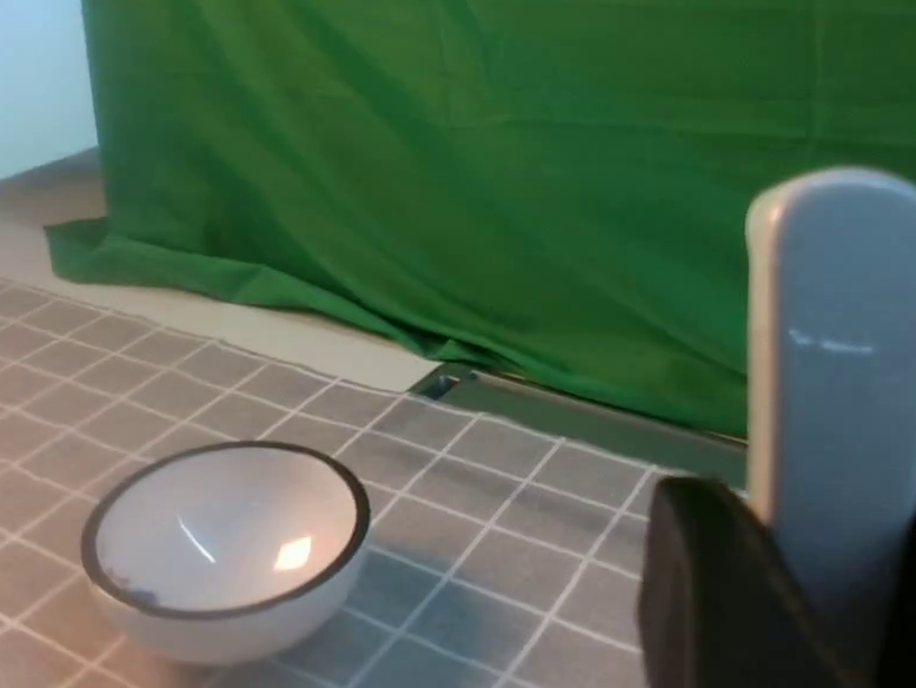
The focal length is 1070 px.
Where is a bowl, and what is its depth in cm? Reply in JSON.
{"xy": [223, 554], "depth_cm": 45.0}
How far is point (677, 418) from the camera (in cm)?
56.1
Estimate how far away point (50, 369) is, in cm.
65.3
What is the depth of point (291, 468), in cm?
46.1
